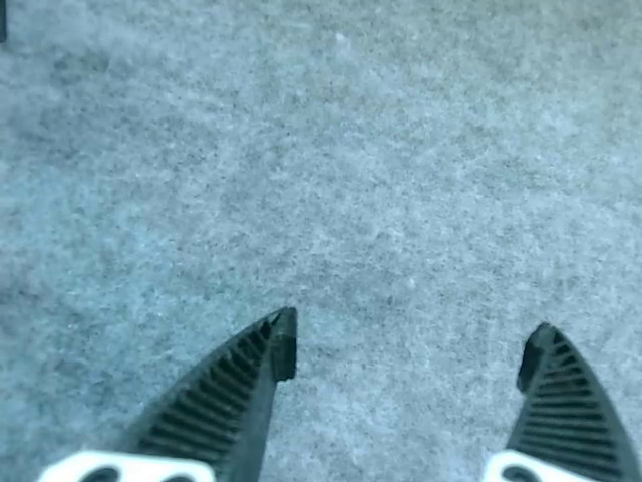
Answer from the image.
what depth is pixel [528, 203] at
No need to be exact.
Approximately 0.19 m
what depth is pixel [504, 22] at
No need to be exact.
Approximately 0.22 m
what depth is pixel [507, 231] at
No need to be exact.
Approximately 0.18 m
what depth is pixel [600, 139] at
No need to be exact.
Approximately 0.20 m
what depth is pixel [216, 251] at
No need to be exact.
Approximately 0.16 m
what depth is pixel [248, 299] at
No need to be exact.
Approximately 0.16 m
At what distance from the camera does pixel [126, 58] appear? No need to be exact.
Approximately 0.18 m
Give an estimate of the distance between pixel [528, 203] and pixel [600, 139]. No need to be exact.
Approximately 0.05 m
